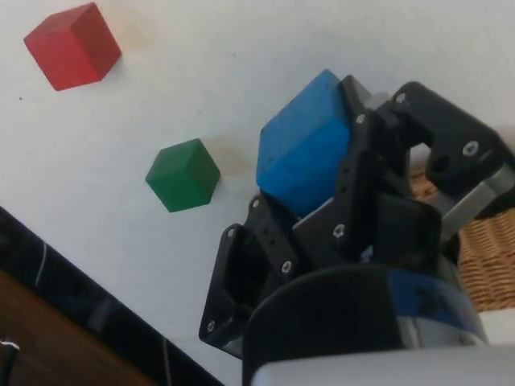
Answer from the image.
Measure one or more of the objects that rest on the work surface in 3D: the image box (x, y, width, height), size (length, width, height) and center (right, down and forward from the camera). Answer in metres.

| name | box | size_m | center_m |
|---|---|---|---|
| red cube | [24, 3, 98, 88] | [0.050, 0.048, 0.051] | [-0.154, -0.127, 0.424] |
| green cube | [146, 138, 74, 74] | [0.049, 0.048, 0.052] | [-0.073, -0.020, 0.500] |

